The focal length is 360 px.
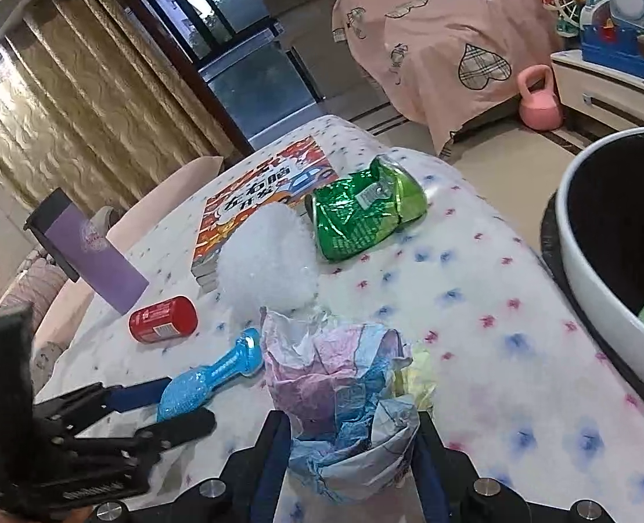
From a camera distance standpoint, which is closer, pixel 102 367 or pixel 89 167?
pixel 102 367

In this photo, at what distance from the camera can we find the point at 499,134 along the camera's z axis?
1264 mm

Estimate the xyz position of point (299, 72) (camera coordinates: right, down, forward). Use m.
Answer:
(-0.244, -1.920, 3.247)

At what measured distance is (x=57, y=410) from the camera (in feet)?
0.62

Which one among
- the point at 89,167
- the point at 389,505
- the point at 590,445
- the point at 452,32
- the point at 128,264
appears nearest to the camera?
the point at 590,445

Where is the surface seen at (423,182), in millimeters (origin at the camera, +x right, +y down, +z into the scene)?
(81, -66, 278)

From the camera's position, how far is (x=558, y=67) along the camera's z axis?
3.011 feet

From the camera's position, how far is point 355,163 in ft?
1.20

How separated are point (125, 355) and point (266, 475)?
0.34 m

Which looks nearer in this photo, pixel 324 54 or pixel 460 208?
pixel 460 208

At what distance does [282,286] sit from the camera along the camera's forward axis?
22.6cm

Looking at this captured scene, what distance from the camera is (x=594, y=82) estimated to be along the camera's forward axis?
76.3cm

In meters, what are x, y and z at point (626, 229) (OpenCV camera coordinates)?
(0.216, -0.036, 0.188)

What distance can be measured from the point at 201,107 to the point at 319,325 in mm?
2270

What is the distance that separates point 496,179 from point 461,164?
18.6 centimetres

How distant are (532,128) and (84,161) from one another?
2586mm

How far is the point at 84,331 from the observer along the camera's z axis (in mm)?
512

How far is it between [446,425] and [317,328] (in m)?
0.07

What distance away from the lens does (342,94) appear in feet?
10.72

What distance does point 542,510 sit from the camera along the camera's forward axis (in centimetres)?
5.5

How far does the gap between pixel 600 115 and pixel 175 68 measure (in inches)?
85.81

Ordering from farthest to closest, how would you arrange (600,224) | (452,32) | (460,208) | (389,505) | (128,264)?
1. (452,32)
2. (128,264)
3. (460,208)
4. (600,224)
5. (389,505)
